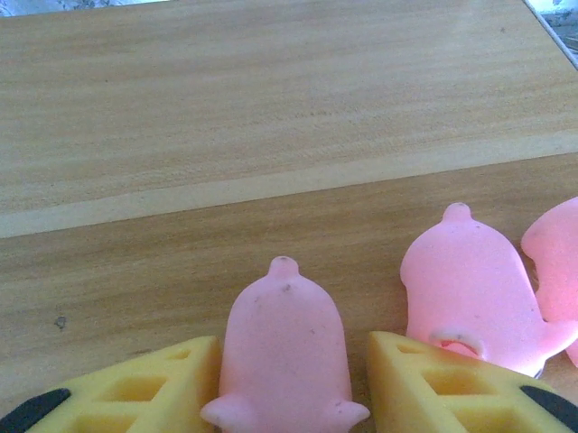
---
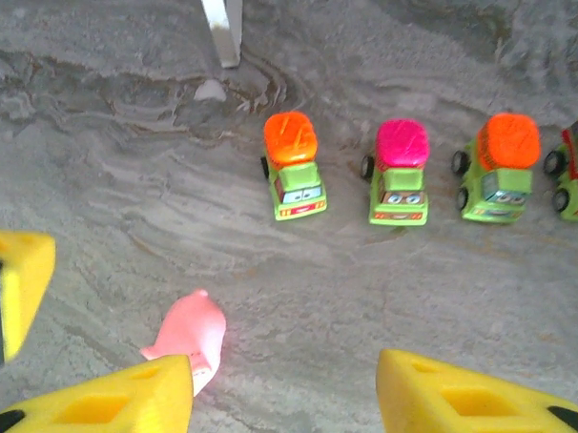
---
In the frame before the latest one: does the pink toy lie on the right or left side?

right

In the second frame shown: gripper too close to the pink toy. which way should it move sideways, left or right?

right

